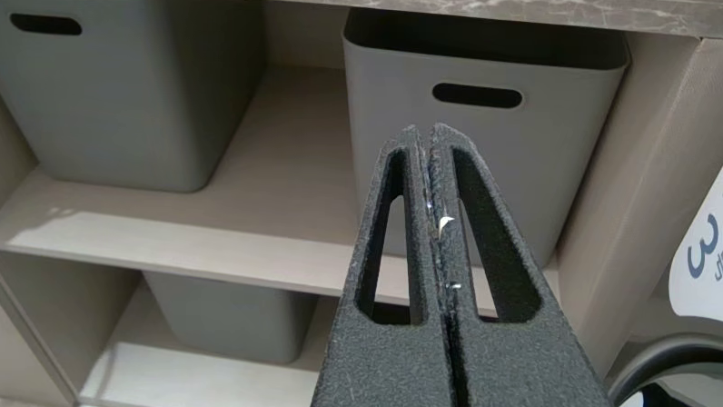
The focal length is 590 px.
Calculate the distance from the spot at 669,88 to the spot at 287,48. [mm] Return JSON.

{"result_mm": 697}

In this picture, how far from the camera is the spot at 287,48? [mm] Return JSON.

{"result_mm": 978}

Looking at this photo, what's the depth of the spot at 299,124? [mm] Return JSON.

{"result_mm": 893}

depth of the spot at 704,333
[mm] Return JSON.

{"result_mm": 319}

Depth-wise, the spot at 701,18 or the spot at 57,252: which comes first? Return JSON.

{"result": "spot at 701,18"}

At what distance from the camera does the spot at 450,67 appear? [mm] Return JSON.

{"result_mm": 501}

